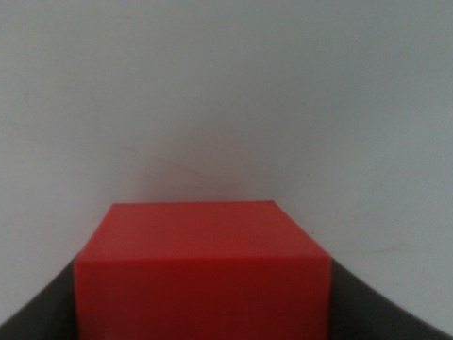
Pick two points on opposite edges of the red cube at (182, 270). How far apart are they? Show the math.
Actual size ≈ 5.5 cm
Edges: (75, 270), (329, 270)
Size in the image = 329 - 75 = 254 px
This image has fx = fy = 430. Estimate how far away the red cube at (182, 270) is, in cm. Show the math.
Depth = focal length × actual size / size in the image = 430 × 5.5 / 254 = 9.3 cm
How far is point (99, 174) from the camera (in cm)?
14.2
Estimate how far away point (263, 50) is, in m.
0.140
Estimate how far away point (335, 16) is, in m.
0.141
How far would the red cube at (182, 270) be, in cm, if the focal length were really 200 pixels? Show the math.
Depth = focal length × actual size / size in the image = 200 × 5.5 / 254 = 4.3 cm
